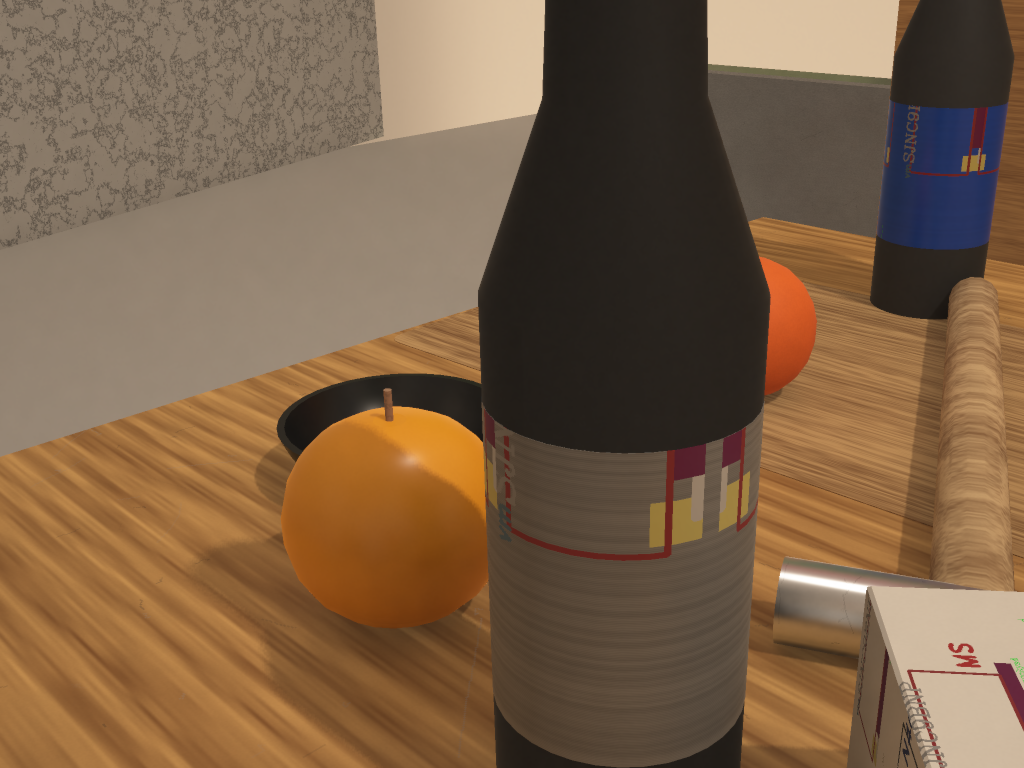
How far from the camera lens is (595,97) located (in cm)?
20.2

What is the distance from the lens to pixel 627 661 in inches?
9.07

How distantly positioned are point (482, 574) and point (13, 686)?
0.145 meters

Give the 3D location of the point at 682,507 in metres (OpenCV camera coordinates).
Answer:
(0.033, 0.024, 0.218)

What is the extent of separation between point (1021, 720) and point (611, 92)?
0.137 metres

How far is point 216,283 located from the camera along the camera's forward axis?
348.3 cm

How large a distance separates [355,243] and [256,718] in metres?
3.643

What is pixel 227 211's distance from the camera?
4.384 meters

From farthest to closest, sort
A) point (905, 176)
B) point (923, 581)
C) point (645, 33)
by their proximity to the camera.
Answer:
point (905, 176), point (923, 581), point (645, 33)

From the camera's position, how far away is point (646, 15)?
0.645ft

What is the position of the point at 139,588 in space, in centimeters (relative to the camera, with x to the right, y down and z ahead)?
(-12.9, 7.1, 38.6)

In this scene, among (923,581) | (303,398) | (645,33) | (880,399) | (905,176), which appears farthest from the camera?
(905,176)

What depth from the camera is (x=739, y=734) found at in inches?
10.19

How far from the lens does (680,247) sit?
20.4 cm

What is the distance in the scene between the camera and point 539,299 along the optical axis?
209 millimetres

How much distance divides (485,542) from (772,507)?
0.456 ft

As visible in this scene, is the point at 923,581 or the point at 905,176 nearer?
the point at 923,581

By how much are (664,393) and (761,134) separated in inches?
63.56

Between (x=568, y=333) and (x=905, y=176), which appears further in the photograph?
(x=905, y=176)

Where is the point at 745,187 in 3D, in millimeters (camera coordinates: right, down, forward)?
(373, -314, 1783)

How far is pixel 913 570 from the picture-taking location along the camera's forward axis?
384mm

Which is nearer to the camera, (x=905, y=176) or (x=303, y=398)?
(x=303, y=398)
